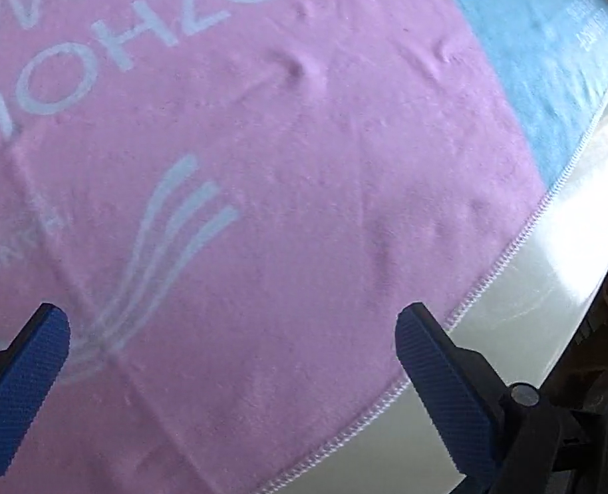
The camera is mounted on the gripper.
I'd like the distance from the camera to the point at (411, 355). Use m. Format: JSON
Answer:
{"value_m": 0.110}
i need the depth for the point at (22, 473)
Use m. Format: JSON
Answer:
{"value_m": 0.129}
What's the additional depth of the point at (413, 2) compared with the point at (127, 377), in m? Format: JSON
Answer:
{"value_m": 0.086}
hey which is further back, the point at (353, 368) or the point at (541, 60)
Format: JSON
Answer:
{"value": "point at (541, 60)"}
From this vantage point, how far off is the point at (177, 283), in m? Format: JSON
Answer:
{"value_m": 0.165}
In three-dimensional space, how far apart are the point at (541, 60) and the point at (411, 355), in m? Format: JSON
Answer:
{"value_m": 0.268}
